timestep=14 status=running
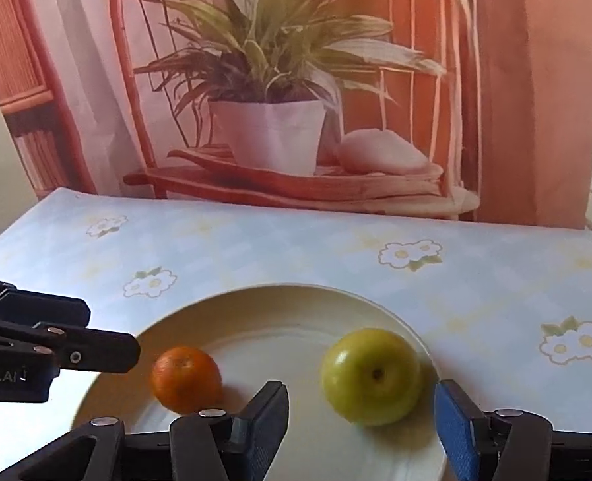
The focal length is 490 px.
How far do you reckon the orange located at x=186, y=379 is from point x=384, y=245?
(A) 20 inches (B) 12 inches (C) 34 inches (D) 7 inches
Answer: (D) 7 inches
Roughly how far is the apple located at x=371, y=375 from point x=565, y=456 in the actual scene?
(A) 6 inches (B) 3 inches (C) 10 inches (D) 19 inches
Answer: (A) 6 inches
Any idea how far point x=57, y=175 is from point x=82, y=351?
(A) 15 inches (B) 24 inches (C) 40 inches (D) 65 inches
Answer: (B) 24 inches
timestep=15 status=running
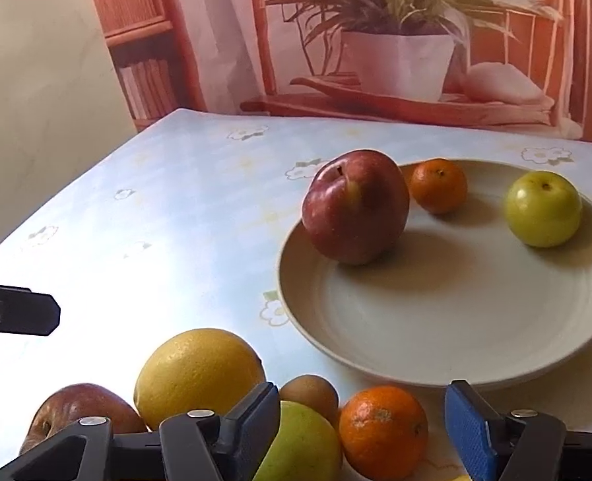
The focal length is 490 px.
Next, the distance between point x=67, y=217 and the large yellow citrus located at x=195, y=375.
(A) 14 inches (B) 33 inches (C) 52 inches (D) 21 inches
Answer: (A) 14 inches
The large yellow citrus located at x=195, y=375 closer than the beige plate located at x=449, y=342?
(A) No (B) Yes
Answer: (B) Yes
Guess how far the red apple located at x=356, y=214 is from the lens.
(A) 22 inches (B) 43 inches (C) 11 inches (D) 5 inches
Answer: (C) 11 inches
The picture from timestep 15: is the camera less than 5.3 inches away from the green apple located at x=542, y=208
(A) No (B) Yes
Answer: (A) No
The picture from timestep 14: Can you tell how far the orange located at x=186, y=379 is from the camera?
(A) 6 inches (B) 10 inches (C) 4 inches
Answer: (B) 10 inches
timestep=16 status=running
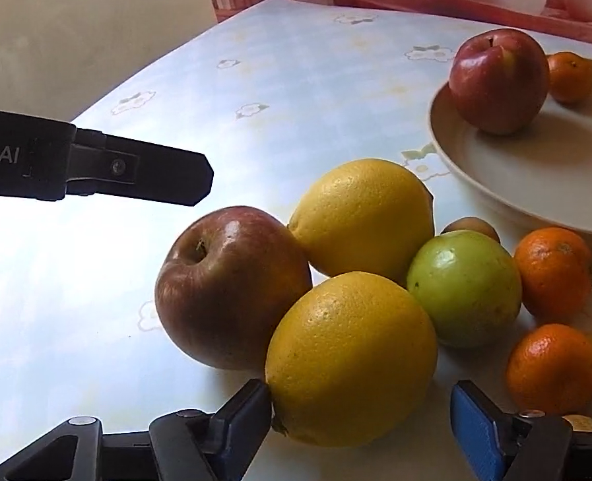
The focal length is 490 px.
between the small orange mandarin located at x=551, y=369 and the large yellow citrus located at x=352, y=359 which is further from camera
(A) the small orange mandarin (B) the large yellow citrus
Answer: (A) the small orange mandarin
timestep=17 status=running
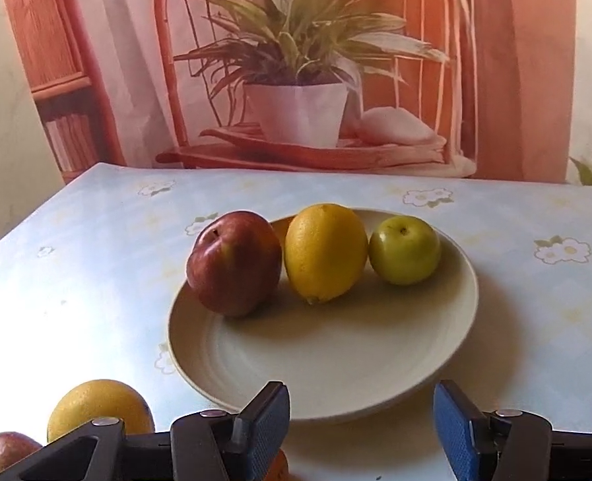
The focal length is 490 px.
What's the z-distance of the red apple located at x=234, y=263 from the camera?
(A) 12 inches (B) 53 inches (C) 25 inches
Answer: (A) 12 inches
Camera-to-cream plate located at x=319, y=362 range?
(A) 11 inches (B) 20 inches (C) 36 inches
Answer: (A) 11 inches
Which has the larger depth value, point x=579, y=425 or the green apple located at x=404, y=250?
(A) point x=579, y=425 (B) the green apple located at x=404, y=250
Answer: (B) the green apple located at x=404, y=250
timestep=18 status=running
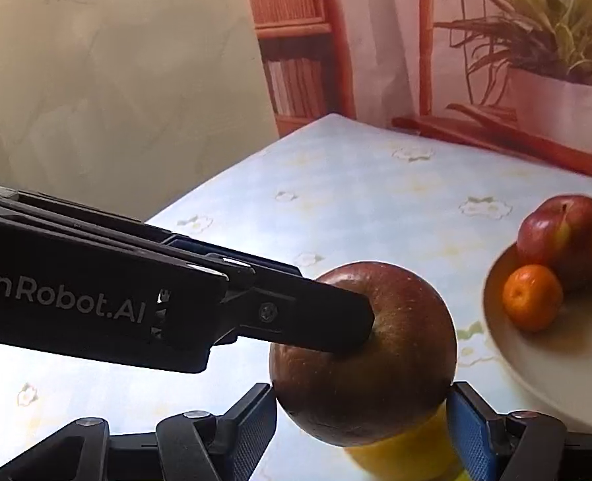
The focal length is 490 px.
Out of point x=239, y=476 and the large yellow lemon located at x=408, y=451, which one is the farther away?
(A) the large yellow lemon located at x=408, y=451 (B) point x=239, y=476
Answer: (A) the large yellow lemon located at x=408, y=451
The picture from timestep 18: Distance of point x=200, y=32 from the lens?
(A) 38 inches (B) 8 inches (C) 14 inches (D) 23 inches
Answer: (A) 38 inches
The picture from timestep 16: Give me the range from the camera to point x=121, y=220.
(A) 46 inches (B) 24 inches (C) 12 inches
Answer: (C) 12 inches
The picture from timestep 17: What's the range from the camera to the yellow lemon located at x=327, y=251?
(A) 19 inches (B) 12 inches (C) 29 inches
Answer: (B) 12 inches
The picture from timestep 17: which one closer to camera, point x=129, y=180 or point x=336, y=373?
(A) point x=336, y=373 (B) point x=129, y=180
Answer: (A) point x=336, y=373
